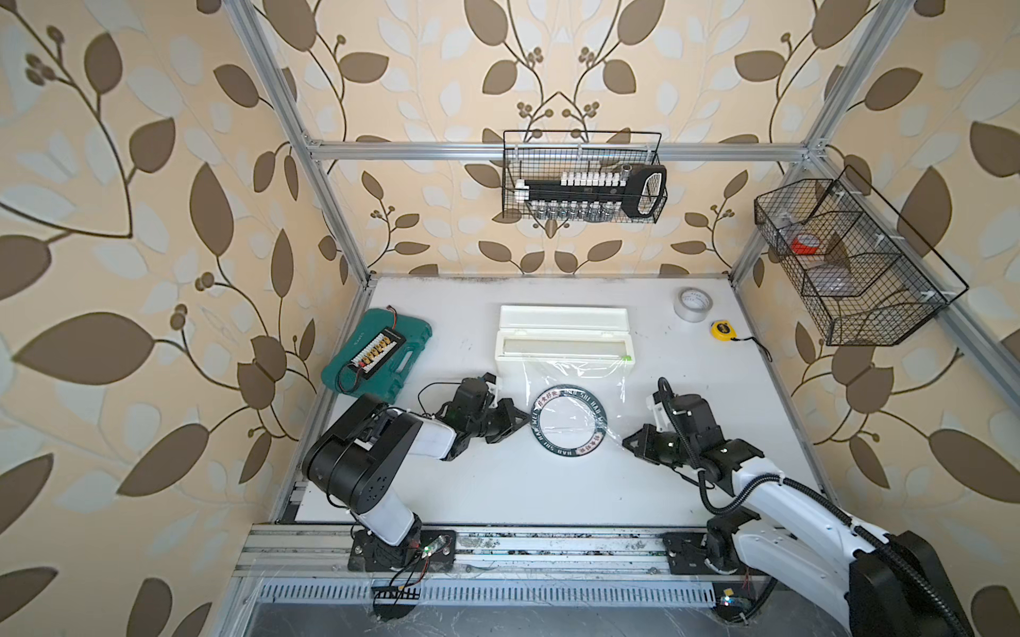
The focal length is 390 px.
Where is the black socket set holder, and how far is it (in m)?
(637, 192), 0.856 m
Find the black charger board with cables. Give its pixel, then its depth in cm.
(369, 360), 96.0 cm
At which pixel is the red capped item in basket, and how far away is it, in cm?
(802, 243), 82.0 cm
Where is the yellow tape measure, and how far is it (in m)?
(721, 329), 1.064 m
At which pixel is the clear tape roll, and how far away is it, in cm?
(691, 304), 115.4 cm
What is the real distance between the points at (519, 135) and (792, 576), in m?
0.95
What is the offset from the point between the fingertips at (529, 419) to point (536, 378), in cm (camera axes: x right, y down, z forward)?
1.7, -9.2, 2.0
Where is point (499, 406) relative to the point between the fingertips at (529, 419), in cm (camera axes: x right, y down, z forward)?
-6.7, -4.4, -6.7
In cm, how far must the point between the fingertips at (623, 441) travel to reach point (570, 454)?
11.9
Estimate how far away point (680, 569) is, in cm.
73.3
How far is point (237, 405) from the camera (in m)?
0.75
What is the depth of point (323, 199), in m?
1.02
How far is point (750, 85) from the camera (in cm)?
83.2
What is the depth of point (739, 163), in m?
0.97
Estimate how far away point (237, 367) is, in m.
0.74
